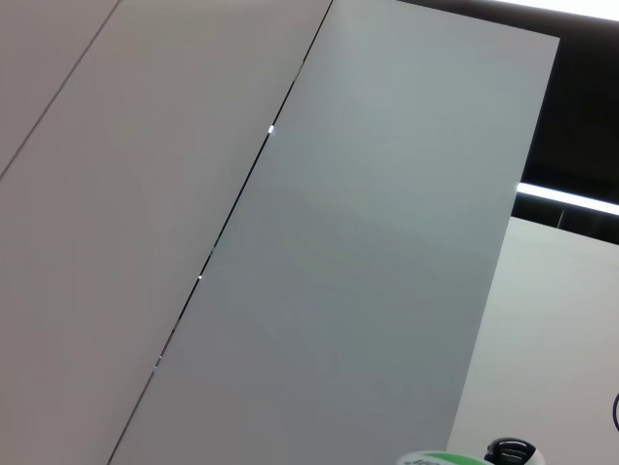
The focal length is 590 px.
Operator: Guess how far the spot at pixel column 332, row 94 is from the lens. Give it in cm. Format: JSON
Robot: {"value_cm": 99.3}
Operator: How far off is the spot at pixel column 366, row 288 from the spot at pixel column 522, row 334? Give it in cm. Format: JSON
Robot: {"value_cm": 248.1}
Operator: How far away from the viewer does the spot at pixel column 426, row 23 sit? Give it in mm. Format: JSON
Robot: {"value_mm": 1041}
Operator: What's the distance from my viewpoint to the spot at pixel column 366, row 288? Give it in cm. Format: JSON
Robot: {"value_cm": 84.0}
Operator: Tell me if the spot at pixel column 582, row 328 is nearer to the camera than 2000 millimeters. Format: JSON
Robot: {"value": false}
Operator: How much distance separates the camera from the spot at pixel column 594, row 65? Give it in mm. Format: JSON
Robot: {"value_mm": 2830}
